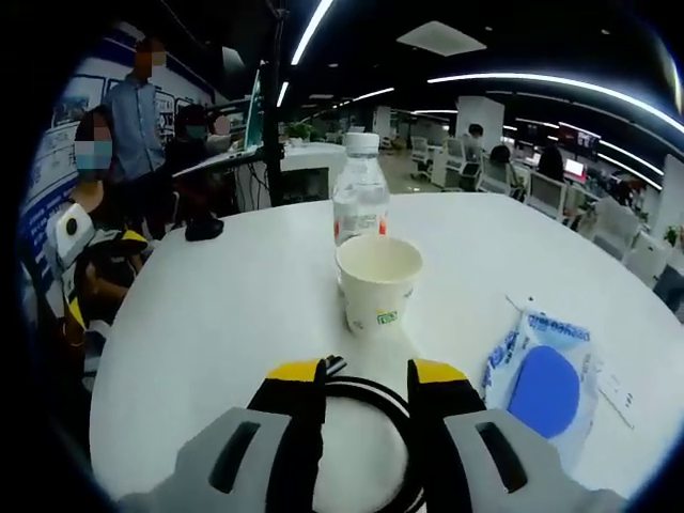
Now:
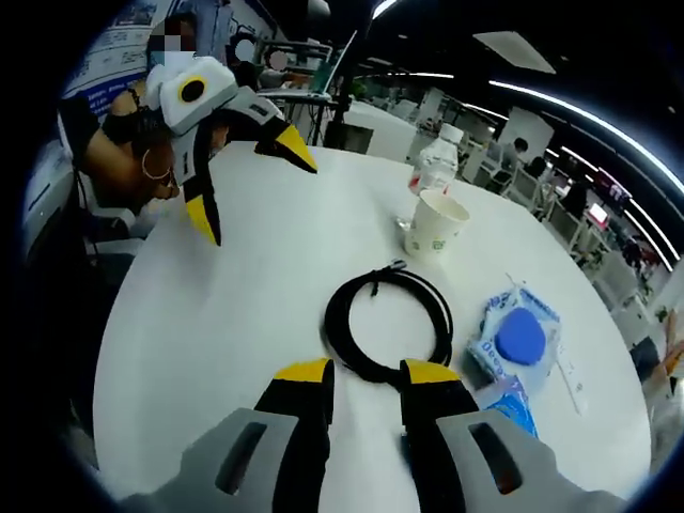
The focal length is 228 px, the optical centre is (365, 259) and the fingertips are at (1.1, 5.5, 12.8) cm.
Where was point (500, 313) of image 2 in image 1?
[509, 370]
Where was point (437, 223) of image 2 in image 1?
[374, 294]
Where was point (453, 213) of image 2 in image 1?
[397, 267]
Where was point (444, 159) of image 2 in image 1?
[360, 184]
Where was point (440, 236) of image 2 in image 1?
[385, 308]
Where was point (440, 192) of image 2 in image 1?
[375, 234]
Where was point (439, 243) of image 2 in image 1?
[388, 315]
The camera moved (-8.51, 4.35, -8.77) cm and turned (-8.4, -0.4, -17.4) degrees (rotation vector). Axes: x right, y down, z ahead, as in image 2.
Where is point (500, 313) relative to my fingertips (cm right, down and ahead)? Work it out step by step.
In image 1: (509, 370)
Lens distortion: too large to triangulate
Estimated depth ≈ 27.0 cm
Right of the camera ≈ 18.8 cm
Down from the camera ≈ 7.5 cm
From the fingertips = (right, down, depth) - fingertips = (18.8, 7.5, 27.0) - (1.1, 5.5, 12.8) = (17.7, 2.0, 14.2) cm
Between the fingers? no
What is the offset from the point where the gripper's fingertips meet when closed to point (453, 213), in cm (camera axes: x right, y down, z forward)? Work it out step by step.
In image 1: (397, 267)
Lens distortion: too large to triangulate
Estimated depth ≈ 29.3 cm
Right of the camera ≈ 12.2 cm
Down from the camera ≈ -6.5 cm
From the fingertips = (right, down, depth) - fingertips = (12.2, -6.5, 29.3) - (1.1, 5.5, 12.8) = (11.1, -12.0, 16.5) cm
Between the fingers? no
